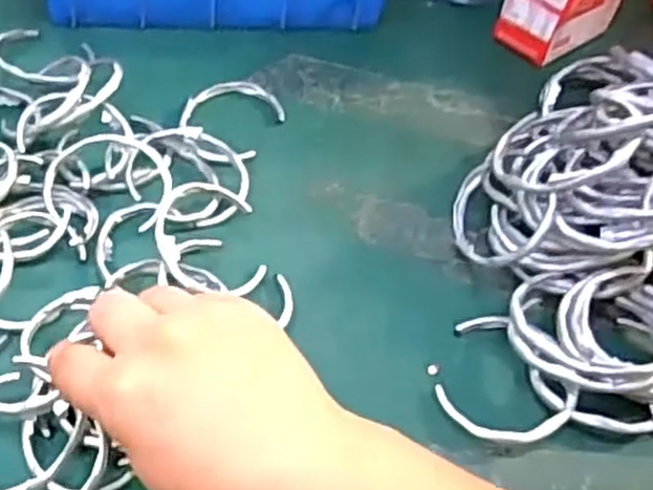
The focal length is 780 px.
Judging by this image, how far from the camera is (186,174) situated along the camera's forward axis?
0.431 m

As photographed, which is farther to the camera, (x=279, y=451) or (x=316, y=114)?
(x=316, y=114)

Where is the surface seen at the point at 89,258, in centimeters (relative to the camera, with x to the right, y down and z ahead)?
(-12.0, 0.7, 38.5)

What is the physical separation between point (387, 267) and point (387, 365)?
0.191 ft

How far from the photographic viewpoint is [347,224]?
43.1cm

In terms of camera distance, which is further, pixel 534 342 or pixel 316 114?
pixel 316 114

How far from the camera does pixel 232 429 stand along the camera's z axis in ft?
0.851

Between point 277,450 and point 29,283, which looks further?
point 29,283

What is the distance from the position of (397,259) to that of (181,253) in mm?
112

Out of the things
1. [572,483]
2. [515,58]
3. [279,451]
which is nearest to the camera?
[279,451]

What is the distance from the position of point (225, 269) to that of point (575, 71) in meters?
0.256

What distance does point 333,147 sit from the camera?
464mm

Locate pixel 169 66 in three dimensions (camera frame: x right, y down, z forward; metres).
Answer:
(-0.099, -0.113, 0.485)

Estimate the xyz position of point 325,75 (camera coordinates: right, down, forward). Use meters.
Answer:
(-0.003, -0.108, 0.505)

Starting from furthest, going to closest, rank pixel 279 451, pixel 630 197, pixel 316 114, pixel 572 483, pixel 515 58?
pixel 515 58, pixel 316 114, pixel 630 197, pixel 572 483, pixel 279 451

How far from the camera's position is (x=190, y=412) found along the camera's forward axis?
259 millimetres

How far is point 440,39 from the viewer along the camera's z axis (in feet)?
1.781

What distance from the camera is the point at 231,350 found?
276 mm

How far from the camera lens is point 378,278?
0.413 m

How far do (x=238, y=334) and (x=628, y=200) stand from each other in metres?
0.211

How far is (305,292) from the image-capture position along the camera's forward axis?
0.398 metres

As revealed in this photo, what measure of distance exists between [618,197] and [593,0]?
174 millimetres

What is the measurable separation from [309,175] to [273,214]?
0.037 meters
